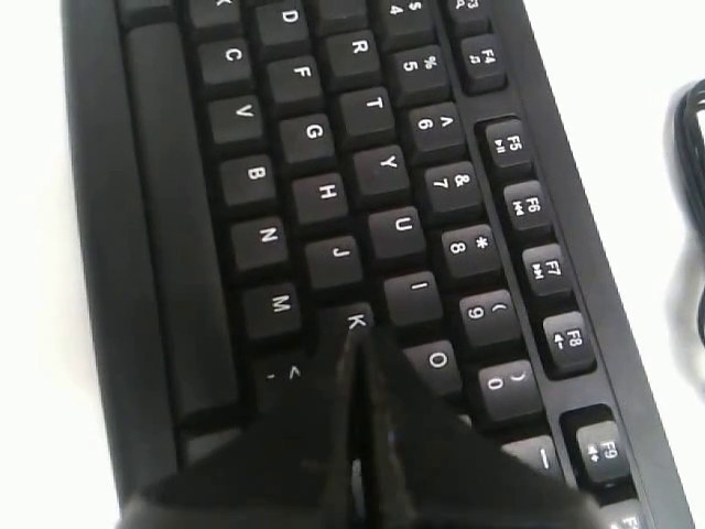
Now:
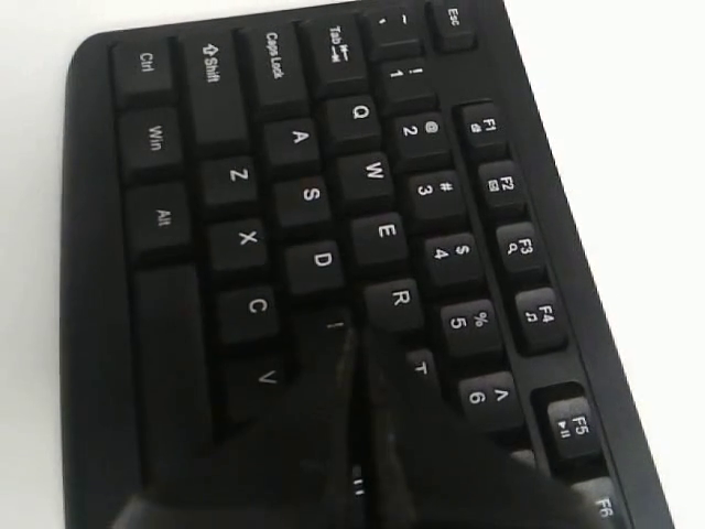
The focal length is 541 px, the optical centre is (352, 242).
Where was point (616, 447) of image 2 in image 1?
[547, 163]
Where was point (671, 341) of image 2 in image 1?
[610, 101]
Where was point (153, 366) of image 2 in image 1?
[146, 103]
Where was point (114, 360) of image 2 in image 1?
[112, 102]
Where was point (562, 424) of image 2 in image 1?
[499, 142]
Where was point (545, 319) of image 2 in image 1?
[488, 61]
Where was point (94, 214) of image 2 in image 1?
out of view
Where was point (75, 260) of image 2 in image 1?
[74, 25]
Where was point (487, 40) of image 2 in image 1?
out of view
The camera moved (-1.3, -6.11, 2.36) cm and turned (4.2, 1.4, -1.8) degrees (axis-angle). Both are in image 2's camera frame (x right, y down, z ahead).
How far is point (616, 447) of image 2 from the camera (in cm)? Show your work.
Same point in image 1: (547, 163)
Lens distortion: small
With the camera's turn undone = (547, 163) rotated by (-4.2, -1.4, 1.8) degrees = (533, 209)
Disparity in y = 209 - 447 = -238 px
Pixels from centre = 209 - 242 = -33 px
Depth = (focal length · move down - pixels from centre · move ahead) / disparity = (541 · (-6.11) - (-33) · 2.36) / (-238) = (-3305.51 - (-77.88)) / (-238) = -3227.63 / (-238) = 13.6 cm
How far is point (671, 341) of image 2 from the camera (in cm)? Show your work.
Same point in image 1: (610, 101)
Lens distortion: small
With the camera's turn undone = (610, 101) rotated by (-4.2, -1.4, 1.8) degrees = (594, 152)
Disparity in y = 152 - 341 = -189 px
Pixels from centre = 152 - 242 = -90 px
Depth = (focal length · move down - pixels from centre · move ahead) / disparity = (541 · (-6.11) - (-90) · 2.36) / (-189) = (-3305.51 - (-212.4)) / (-189) = -3093.11 / (-189) = 16.4 cm
